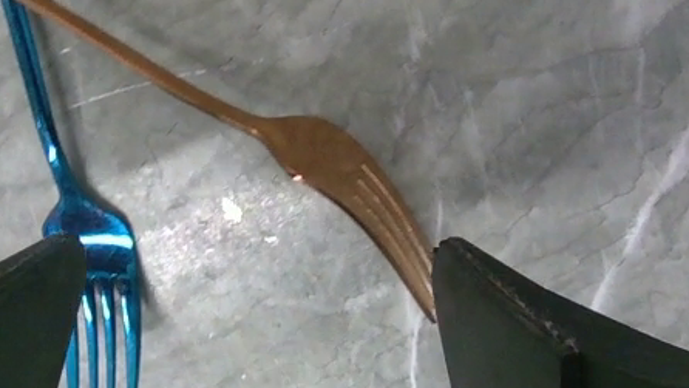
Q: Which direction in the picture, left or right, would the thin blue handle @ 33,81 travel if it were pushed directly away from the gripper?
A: Left
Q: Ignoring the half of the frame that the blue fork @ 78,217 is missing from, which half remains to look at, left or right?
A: Left
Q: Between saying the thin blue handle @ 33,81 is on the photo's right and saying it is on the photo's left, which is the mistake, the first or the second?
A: The first
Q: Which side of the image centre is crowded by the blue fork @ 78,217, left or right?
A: Left
